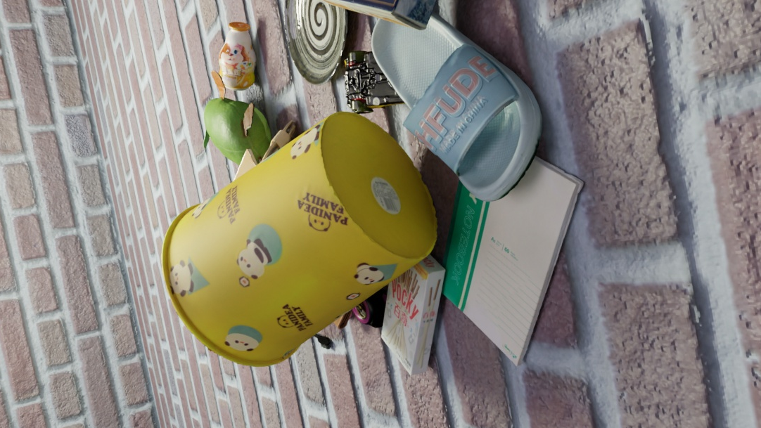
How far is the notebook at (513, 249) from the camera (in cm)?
66.2
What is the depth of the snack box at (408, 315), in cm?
80.5
